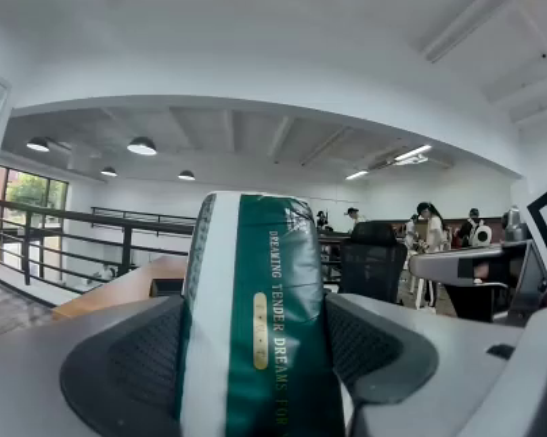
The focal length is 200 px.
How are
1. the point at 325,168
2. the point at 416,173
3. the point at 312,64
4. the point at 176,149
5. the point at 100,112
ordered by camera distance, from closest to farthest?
the point at 312,64, the point at 100,112, the point at 416,173, the point at 176,149, the point at 325,168

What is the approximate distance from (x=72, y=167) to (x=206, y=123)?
3979 mm

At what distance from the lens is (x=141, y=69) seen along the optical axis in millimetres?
1462

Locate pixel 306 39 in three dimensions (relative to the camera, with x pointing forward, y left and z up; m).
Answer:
(1.751, -0.406, 1.925)

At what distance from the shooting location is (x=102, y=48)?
1.371 meters

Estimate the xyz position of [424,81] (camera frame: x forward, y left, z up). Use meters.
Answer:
(2.023, -2.014, 1.712)

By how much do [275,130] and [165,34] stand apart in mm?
4265

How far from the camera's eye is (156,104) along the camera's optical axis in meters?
1.630

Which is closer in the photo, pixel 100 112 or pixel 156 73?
pixel 156 73

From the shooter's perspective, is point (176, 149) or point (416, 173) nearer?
point (416, 173)

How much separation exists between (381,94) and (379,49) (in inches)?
28.32

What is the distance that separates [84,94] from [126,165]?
599.7 centimetres

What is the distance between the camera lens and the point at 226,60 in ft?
5.286

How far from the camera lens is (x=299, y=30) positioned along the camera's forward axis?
68.37 inches

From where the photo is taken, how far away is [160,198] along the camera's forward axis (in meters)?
6.609

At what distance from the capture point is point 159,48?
1494mm

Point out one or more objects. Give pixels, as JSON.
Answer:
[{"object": "packet", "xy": [263, 356]}]

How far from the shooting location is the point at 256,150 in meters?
6.873
